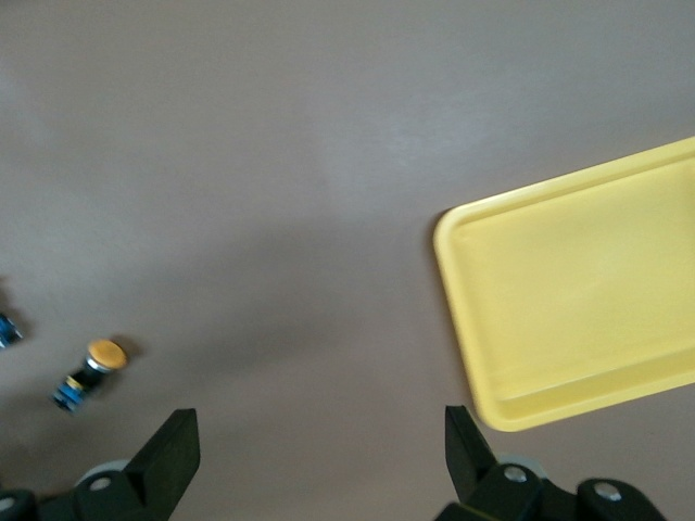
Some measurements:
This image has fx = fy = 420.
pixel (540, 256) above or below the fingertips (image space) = above
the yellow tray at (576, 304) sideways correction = 10.7 inches to the right
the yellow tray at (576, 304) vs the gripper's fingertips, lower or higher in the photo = higher
